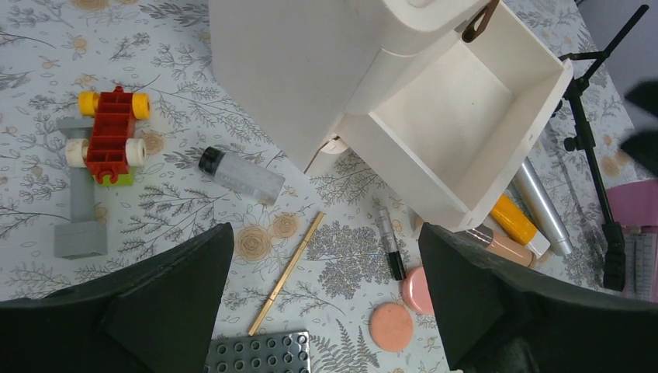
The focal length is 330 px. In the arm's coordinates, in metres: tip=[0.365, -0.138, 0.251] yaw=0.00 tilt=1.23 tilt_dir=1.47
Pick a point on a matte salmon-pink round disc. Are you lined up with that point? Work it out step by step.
Matte salmon-pink round disc: at (391, 324)
Spot straight below the gripper: (267, 276)
Error right in the image ≈ 0.143 m
Error up in the image ≈ -0.050 m
Image right, in the arm's axes = (cos(yaw), sin(yaw)) = (cos(0.00), sin(0.00)) = (1.000, 0.000)
Image up, in the arm's axes = (-sin(yaw), cos(yaw)) = (0.000, 1.000)
Move = error right · image right + error up · image up = 0.143 · (1.000, 0.000) + (-0.050) · (0.000, 1.000) = (0.143, -0.050) m
New position = tip + move = (0.365, -0.138) + (0.143, -0.050) = (0.508, -0.188) m
Distance to move = √(0.143² + (-0.050)²) = 0.151 m
Lined up (within 0.02 m)? 0.151 ≥ 0.02, so no
